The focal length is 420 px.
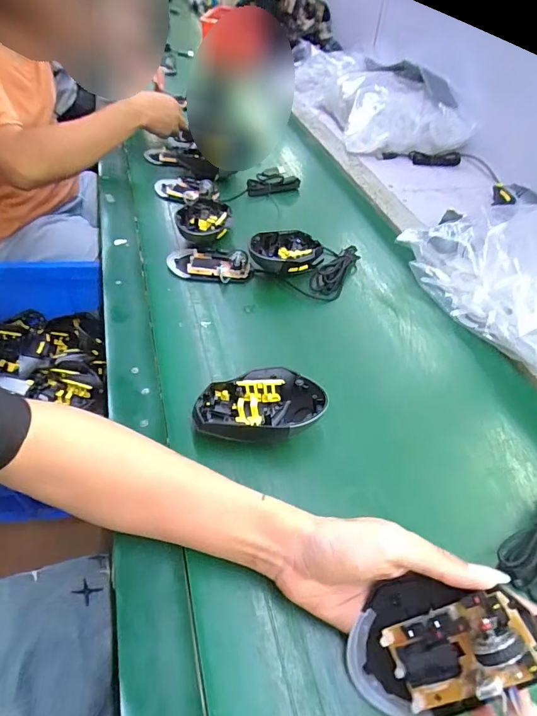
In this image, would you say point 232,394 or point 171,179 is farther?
point 171,179

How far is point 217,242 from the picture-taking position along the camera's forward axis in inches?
22.85

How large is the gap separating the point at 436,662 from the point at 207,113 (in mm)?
1013

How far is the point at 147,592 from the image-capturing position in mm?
297

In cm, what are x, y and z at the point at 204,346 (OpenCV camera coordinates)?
(-7.2, -1.2, 47.4)

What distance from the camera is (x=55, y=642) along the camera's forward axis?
0.342 m

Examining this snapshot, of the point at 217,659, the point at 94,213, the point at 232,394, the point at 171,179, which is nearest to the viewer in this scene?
the point at 217,659

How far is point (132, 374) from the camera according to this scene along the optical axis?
0.432m

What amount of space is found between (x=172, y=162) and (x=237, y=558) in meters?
0.700

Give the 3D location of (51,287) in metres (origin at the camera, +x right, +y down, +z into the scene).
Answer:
(-0.436, -0.143, 0.843)

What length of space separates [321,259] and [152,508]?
0.396m

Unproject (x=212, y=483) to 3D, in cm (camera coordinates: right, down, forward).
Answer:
(-4.1, 9.1, 30.4)

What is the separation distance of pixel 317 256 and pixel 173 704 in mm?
482

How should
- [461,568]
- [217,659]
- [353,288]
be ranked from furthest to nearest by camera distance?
[353,288]
[217,659]
[461,568]

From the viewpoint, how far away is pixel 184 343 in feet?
1.565

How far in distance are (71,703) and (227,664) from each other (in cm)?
15.6

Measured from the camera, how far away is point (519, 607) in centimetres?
23.4

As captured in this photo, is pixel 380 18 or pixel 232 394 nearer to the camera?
pixel 232 394

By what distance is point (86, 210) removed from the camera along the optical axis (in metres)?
1.031

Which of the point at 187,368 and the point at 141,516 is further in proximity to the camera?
the point at 187,368

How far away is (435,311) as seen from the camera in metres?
0.546

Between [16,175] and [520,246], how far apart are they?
30.49 inches

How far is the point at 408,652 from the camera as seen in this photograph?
9.96 inches
